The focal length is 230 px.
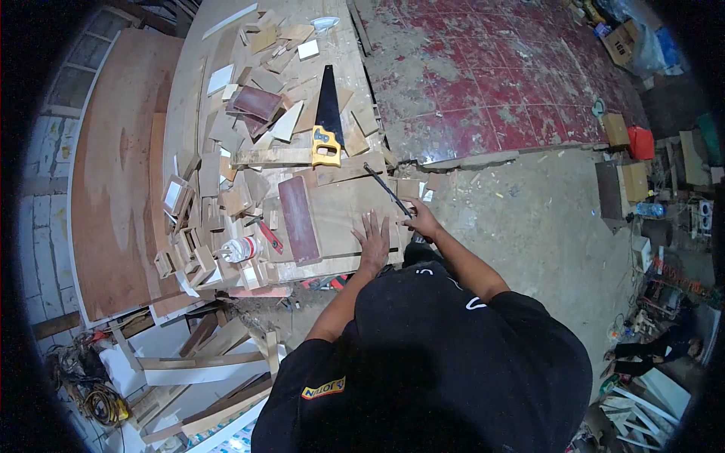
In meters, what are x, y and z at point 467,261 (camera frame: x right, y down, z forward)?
(0.213, 0.063, 0.506)

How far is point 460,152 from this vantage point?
123.5 cm

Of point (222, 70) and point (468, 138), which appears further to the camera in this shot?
point (468, 138)

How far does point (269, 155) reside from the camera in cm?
71.3

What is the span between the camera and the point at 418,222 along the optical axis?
2.147 feet

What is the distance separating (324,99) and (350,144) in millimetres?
210

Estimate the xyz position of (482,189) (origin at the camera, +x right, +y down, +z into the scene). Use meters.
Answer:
(0.684, -0.283, 1.354)

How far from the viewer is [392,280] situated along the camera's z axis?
1.453 feet

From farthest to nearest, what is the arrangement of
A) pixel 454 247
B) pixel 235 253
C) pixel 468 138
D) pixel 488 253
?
1. pixel 488 253
2. pixel 468 138
3. pixel 235 253
4. pixel 454 247

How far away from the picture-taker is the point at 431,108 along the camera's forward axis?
1213 mm

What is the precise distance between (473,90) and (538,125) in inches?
19.59

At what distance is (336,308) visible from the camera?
1.554 feet

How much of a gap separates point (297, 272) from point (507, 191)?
132.8cm

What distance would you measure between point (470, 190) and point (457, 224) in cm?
23.6

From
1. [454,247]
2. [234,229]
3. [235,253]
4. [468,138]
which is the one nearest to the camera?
[454,247]

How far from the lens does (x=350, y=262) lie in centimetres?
76.6

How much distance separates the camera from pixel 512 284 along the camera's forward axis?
1385 mm

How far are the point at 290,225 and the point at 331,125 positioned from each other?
14.08 inches

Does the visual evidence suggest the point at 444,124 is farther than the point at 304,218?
Yes

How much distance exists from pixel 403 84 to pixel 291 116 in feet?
2.829

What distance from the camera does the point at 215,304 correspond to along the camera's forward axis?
158.9 centimetres

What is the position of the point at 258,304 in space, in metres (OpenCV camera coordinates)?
(-0.948, 0.566, 1.651)

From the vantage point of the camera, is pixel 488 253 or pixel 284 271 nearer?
pixel 284 271
